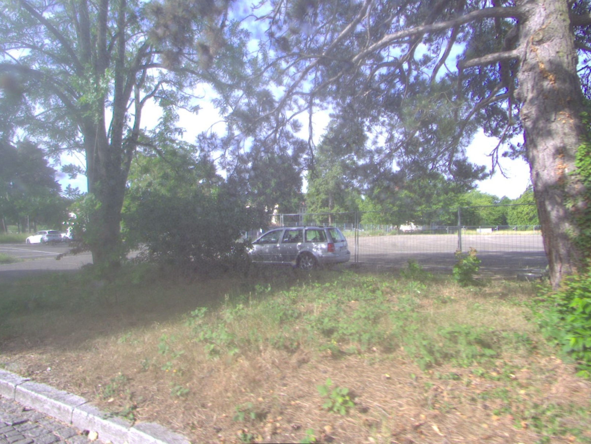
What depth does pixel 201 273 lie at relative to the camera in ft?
30.9

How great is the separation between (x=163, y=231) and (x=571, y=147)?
744 centimetres

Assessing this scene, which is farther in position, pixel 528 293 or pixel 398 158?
pixel 398 158

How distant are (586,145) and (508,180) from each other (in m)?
6.00

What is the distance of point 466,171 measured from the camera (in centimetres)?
1147

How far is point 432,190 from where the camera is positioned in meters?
13.1

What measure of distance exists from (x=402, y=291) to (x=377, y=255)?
1257 centimetres

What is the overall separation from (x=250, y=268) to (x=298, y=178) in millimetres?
2802

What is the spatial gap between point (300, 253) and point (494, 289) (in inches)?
219

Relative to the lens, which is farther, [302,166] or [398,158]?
[398,158]

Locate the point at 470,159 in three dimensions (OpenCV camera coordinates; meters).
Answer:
(5.69, -1.94, 12.08)

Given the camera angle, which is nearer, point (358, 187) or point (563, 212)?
point (563, 212)

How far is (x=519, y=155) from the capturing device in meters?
11.5

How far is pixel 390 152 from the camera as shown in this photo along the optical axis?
12444mm

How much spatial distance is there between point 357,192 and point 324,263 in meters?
2.88

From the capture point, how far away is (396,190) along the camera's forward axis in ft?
42.8

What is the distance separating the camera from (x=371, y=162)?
12.5 metres

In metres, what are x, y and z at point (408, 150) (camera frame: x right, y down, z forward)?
(3.78, -2.31, 12.38)

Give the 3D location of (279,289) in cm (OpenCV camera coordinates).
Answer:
(-36, 138, 764)

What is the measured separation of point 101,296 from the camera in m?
6.10

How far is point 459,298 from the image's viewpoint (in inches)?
256

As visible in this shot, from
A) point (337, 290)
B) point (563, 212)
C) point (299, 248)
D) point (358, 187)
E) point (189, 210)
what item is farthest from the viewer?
point (358, 187)

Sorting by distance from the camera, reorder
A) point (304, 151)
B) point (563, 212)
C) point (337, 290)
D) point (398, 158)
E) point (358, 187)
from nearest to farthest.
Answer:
point (563, 212) → point (337, 290) → point (304, 151) → point (398, 158) → point (358, 187)
